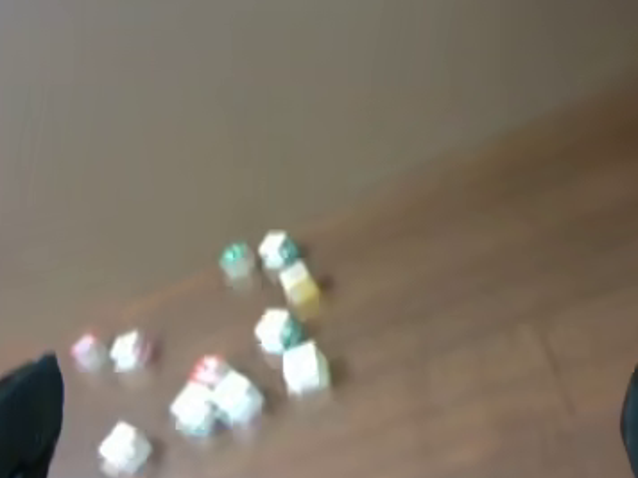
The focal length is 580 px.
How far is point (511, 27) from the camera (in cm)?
65.3
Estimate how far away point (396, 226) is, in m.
0.650
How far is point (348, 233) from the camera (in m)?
0.681
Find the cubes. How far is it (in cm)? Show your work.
Position in the image: (280, 339)
Edge pixels: (258, 341), (295, 319)
Span in the image = √((295 − 258)² + (341 − 319)²) = 43 px
Real span ≈ 4.1 cm
Depth = focal length × real span ÷ span in the image = 580 × 4.1 ÷ 43 = 55.3 cm
